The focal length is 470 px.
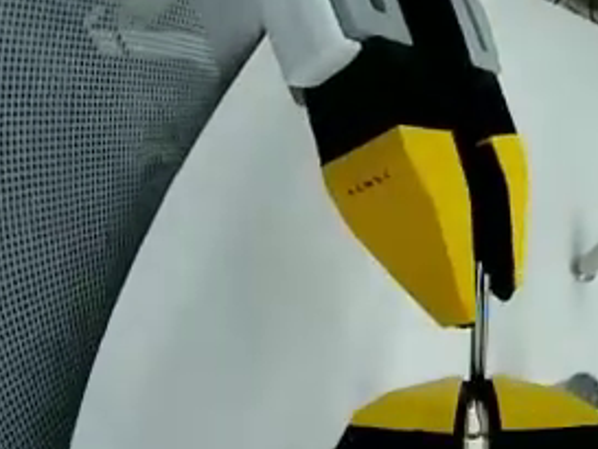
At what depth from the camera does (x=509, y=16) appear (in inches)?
15.66

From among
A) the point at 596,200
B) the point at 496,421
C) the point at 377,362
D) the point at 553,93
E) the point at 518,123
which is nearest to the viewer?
the point at 496,421

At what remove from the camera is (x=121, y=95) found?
248mm

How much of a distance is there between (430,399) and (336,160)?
6.0cm

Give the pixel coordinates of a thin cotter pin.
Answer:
(476,340)

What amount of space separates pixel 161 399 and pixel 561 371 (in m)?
0.206

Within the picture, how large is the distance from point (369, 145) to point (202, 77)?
234mm

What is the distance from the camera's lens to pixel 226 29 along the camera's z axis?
311 millimetres

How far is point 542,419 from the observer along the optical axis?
80 mm

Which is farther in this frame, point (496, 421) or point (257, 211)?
point (257, 211)

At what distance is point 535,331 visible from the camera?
229 millimetres

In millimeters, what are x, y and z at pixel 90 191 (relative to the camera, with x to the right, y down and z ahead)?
(-117, -14, 239)

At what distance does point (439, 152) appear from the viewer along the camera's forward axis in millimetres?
99

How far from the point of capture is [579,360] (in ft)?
0.722

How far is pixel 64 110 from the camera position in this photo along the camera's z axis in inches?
8.46

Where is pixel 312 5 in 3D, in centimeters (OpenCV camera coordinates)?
(0.1, -4.7, 9.3)

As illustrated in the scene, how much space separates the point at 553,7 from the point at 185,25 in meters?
0.411

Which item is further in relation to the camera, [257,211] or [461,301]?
[257,211]
